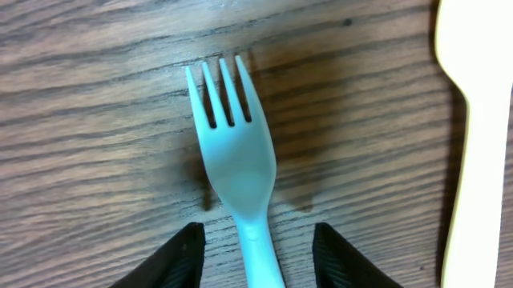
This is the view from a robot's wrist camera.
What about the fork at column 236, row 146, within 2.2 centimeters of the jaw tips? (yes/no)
no
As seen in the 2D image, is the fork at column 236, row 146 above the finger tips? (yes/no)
yes
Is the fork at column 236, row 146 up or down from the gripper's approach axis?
up
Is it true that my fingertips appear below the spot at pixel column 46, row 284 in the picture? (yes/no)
no
